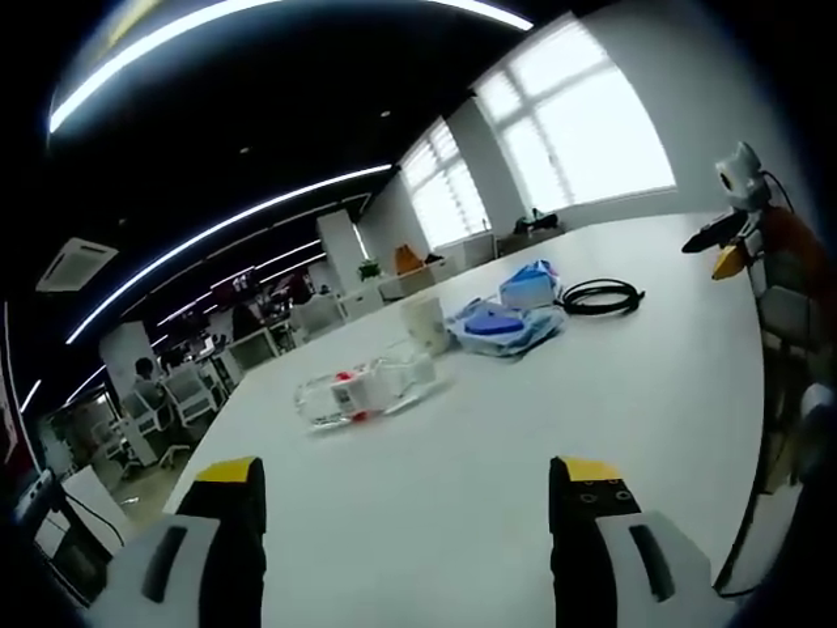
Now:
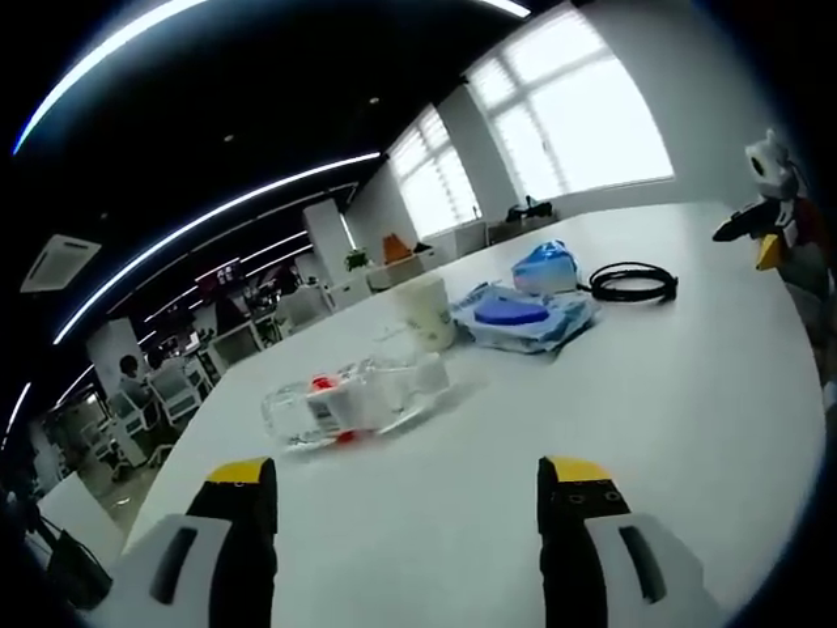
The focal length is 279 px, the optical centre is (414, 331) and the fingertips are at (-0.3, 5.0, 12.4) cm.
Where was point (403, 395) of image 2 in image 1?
[403, 385]
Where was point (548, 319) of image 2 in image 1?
[521, 330]
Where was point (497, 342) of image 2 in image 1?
[478, 348]
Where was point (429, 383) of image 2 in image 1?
[422, 377]
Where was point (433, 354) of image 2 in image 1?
[424, 355]
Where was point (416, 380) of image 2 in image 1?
[412, 374]
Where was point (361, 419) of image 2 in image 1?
[372, 402]
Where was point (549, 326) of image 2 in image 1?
[518, 335]
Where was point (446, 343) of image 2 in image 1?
[440, 349]
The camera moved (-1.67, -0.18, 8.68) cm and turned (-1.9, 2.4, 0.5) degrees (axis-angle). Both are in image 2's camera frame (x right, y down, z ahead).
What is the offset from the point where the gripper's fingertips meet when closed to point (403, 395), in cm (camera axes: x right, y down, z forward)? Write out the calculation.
Match in image 1: (403, 385)
Lens distortion: too large to triangulate
Depth by eye ~ 22.9 cm
Right of the camera = (x - centre x) * depth / focal length = (403 - 414) * 22.9 / 279 = -0.9 cm
Down from the camera = (y - centre y) * depth / focal length = (395 - 331) * 22.9 / 279 = 5.3 cm
Offset = (right, down, depth) - fingertips = (-0.9, 5.3, 22.9) - (-0.3, 5.0, 12.4) = (-0.6, 0.3, 10.5) cm
Is that point where the fingertips would close? no
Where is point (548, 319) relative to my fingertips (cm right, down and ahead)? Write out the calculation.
Match in image 1: (521, 330)
Lens distortion: too large to triangulate
Depth by eye ~ 26.1 cm
Right of the camera ~ 13.7 cm
Down from the camera ~ -1.2 cm
Offset = (right, down, depth) - fingertips = (13.7, -1.2, 26.1) - (-0.3, 5.0, 12.4) = (14.0, -6.2, 13.7) cm
Is that point where the fingertips would close? no
